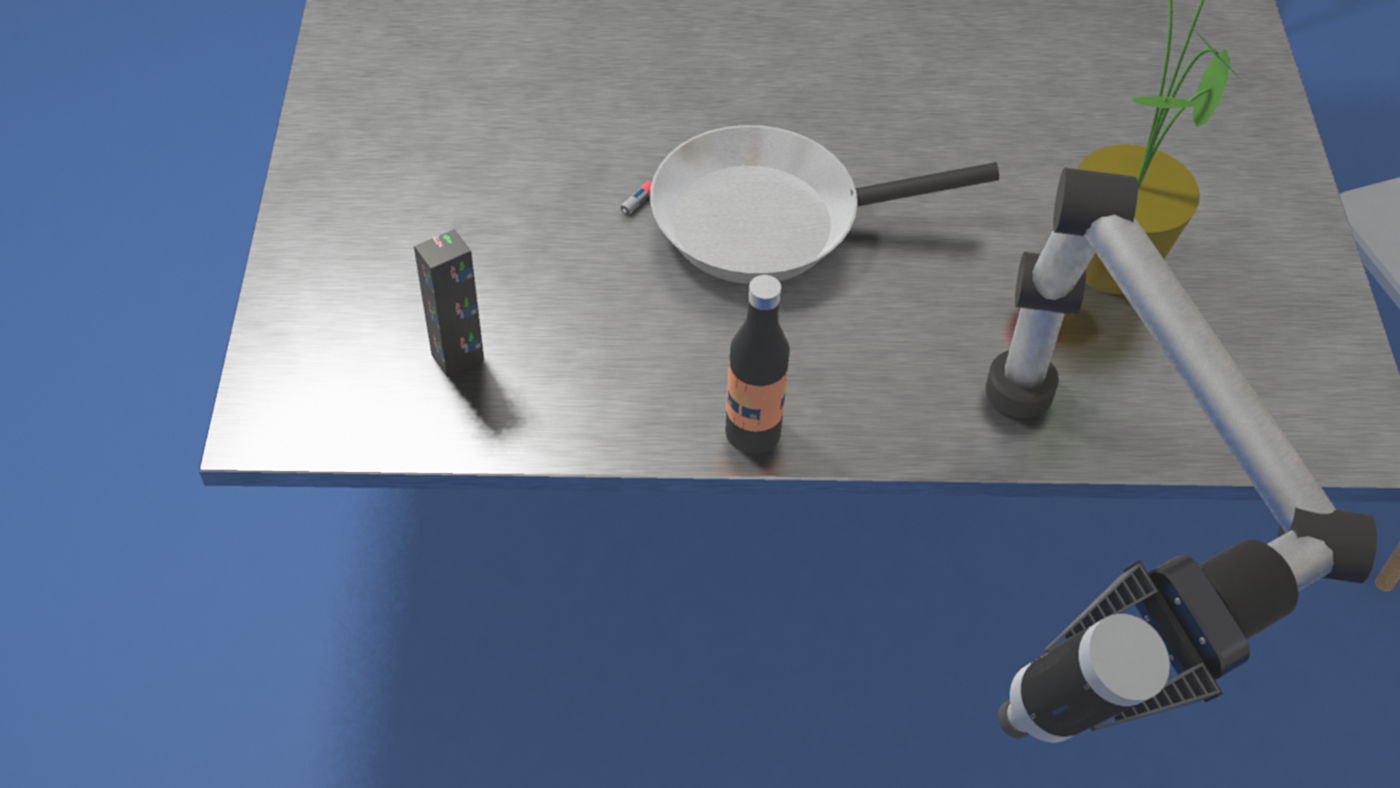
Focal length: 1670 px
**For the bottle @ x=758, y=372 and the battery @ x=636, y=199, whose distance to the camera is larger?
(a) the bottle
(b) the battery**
b

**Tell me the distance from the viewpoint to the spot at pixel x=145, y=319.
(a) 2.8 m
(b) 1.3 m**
a

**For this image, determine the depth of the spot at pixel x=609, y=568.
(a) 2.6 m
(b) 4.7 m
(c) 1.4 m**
a

